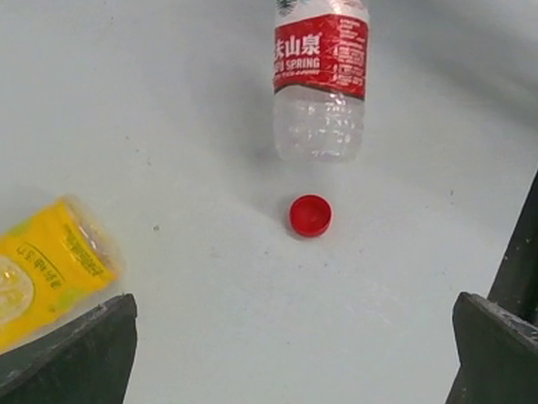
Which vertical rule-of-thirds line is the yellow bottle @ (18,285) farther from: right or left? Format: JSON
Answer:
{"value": "right"}
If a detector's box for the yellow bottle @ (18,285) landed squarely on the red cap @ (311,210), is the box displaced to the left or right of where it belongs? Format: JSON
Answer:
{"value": "right"}
